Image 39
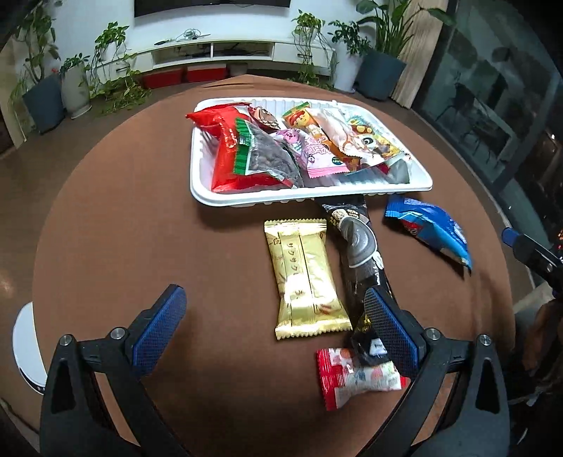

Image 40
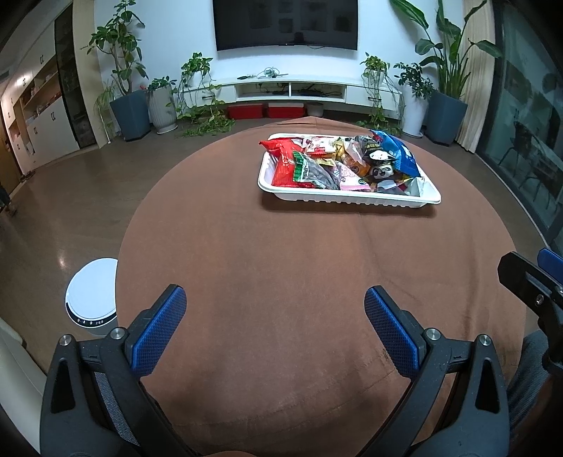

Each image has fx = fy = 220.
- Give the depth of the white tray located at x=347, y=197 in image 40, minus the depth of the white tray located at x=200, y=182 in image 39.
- 3.4 inches
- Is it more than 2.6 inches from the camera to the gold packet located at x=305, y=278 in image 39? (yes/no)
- Yes
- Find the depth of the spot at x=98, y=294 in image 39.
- ~5.8 inches
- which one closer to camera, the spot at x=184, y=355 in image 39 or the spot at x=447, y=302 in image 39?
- The spot at x=184, y=355 in image 39
